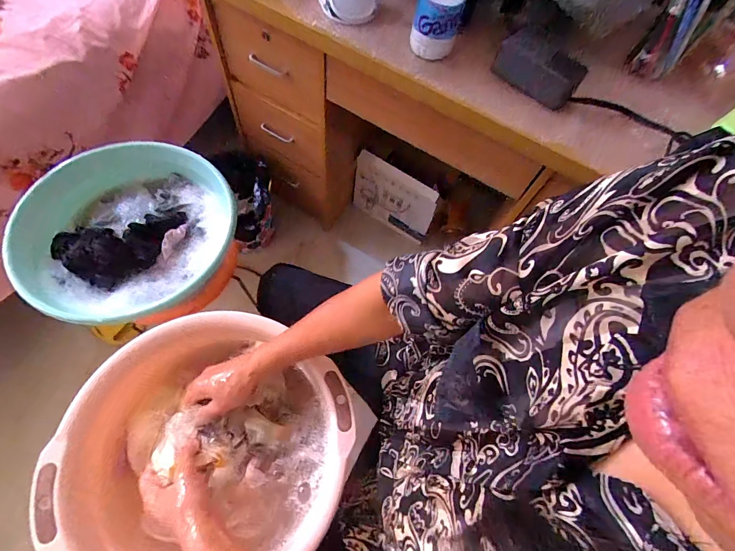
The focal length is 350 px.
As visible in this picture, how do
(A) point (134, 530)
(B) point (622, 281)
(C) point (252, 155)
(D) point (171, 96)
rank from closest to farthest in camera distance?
(B) point (622, 281) < (A) point (134, 530) < (D) point (171, 96) < (C) point (252, 155)

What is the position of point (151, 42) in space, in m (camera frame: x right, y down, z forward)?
(-0.537, -0.579, 0.874)

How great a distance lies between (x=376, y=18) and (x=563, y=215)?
68.9 cm

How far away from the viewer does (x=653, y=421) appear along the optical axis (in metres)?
0.085

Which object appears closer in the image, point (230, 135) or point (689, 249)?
point (689, 249)

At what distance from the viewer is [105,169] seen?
24.72 inches

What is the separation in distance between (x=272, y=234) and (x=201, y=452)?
83.8 cm

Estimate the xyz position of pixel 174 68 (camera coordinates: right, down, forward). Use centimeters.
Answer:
(-52.1, -56.1, 95.1)

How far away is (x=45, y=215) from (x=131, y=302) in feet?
0.744

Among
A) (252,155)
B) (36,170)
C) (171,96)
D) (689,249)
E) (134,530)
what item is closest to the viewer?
(689,249)

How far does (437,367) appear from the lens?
40.8 centimetres

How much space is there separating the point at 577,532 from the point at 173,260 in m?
0.664

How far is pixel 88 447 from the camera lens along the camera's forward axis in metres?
0.472

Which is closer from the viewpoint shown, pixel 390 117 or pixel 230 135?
pixel 390 117

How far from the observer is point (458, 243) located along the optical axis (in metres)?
0.351

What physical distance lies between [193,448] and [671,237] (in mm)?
561

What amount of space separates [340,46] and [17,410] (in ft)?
4.546

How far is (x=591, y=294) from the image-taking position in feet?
0.726

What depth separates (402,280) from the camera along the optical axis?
1.266 feet

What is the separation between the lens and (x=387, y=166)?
1099mm

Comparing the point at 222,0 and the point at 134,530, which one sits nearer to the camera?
the point at 134,530

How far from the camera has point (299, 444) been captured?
0.508 m

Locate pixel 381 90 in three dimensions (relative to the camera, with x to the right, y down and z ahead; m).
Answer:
(0.026, -0.335, 0.636)
